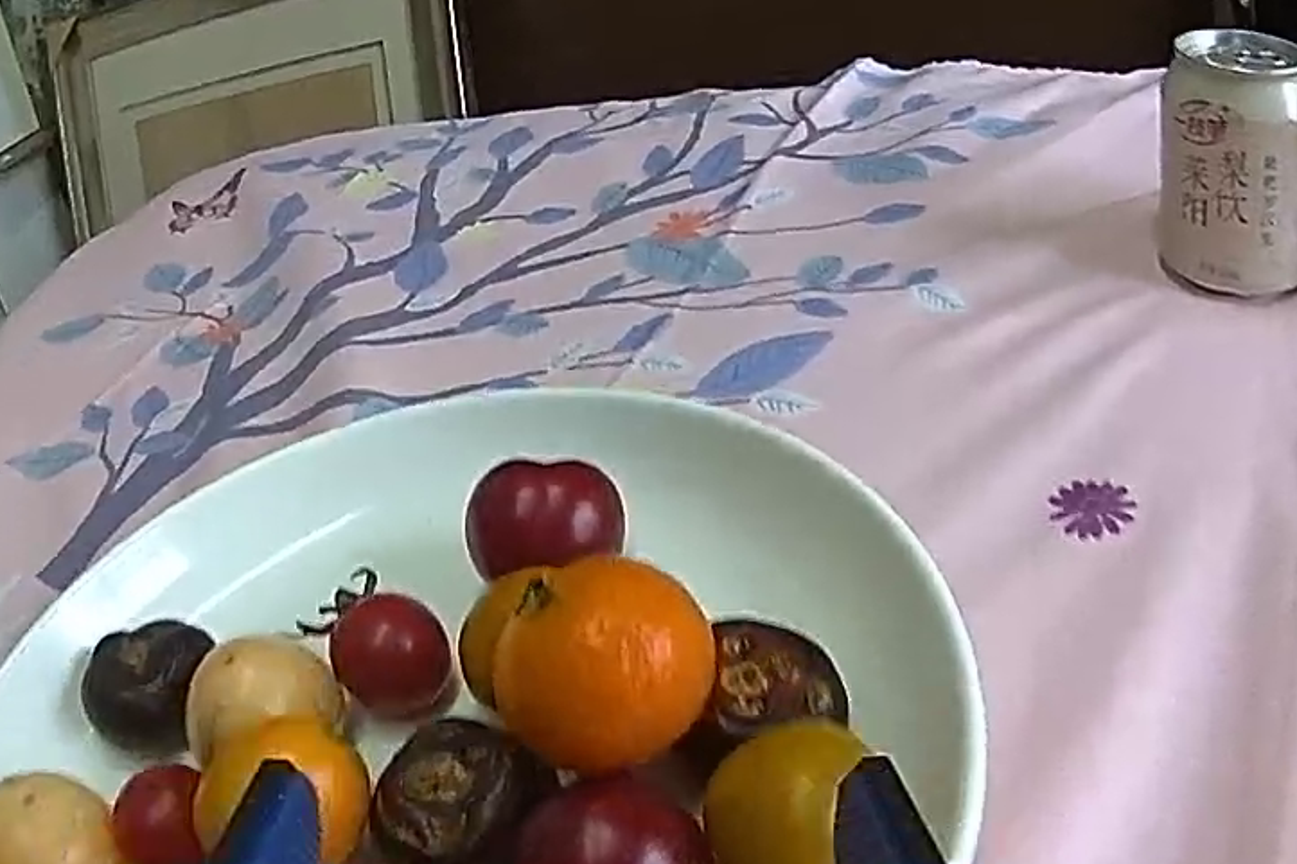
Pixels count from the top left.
> In a photo editor, should I drag the smaller orange near column 290, row 733 left or right to bring it horizontally closer to the mandarin near column 609, row 643?
Right
> Panning a tight window horizontally from the mandarin near column 609, row 643 toward the smaller orange near column 290, row 733: is that a pan to the left or right?
Left
